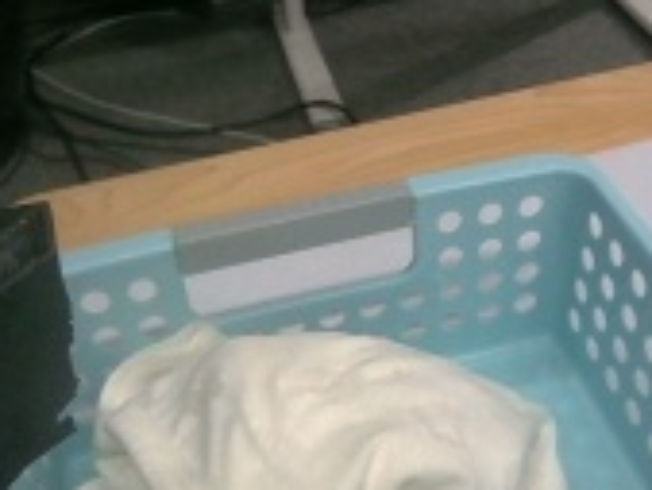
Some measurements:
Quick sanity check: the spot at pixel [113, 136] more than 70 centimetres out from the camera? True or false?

True

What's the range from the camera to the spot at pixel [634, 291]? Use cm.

About 26.5 centimetres from the camera.

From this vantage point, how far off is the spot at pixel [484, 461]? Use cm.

Depth: 22.3 centimetres.

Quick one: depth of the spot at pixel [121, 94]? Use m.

It's about 1.719 metres away.

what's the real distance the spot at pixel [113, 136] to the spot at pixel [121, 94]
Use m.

Roughly 0.152 metres.

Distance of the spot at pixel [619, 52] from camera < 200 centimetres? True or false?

True

